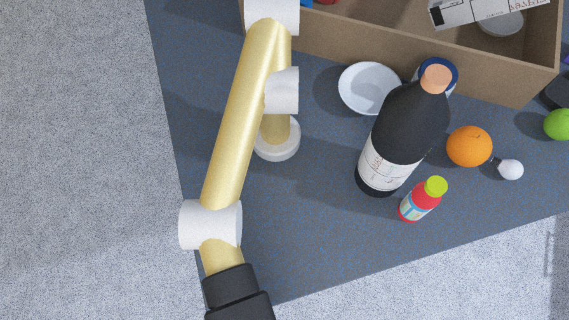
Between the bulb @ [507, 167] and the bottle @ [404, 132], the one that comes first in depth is the bottle.
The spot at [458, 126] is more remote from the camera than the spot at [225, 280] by 25.4 centimeters.
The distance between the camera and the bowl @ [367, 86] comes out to 77.7 centimeters.
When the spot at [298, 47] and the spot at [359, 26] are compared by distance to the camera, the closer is the spot at [359, 26].
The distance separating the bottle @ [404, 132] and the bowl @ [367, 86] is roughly 33.0 centimeters.
